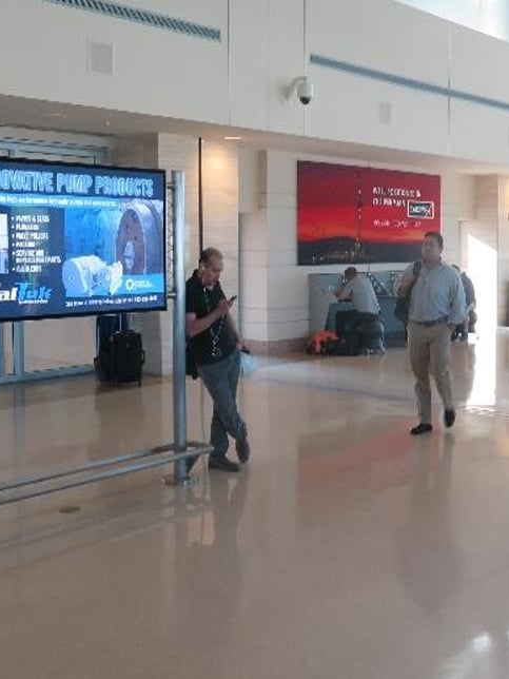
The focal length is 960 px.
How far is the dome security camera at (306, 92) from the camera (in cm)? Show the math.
Opposite edges: (305, 76), (305, 105)
Real span: about 35.0 cm
Span in pixels = 105 - 76 = 29 px
Distance = focal length * real span / span in pixels = 960 * 35.0 / 29 = 1158.6 cm
